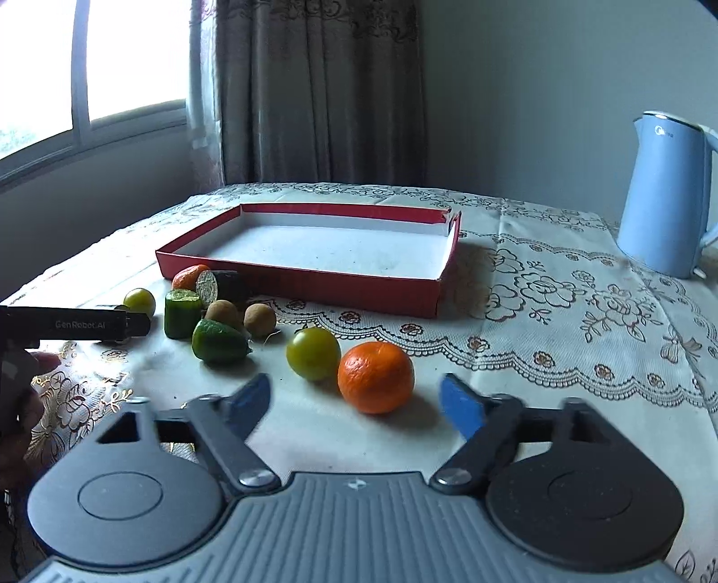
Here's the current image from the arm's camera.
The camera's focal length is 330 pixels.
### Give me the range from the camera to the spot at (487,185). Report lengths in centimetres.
117.6 centimetres

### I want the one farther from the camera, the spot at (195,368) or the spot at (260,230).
The spot at (260,230)

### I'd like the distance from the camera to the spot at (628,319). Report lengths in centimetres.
24.8 centimetres

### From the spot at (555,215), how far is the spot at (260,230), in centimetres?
51.2 centimetres

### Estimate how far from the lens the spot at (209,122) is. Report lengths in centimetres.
79.9 centimetres

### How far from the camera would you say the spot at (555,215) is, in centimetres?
52.7 centimetres

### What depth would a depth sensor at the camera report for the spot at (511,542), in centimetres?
3.8 centimetres

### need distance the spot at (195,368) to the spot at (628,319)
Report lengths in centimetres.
38.5 centimetres

